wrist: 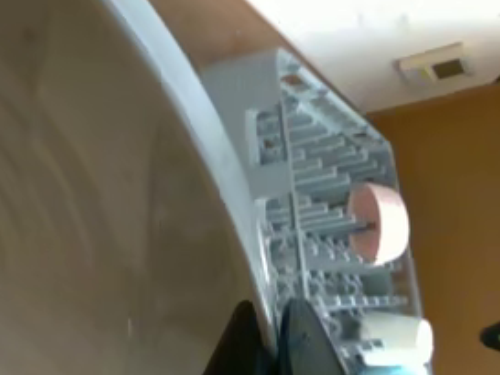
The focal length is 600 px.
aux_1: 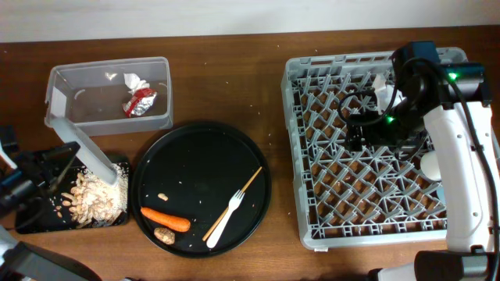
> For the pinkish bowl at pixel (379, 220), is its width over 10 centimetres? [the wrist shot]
no
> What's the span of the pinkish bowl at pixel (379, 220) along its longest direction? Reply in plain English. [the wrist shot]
I'd say 10.4 centimetres.
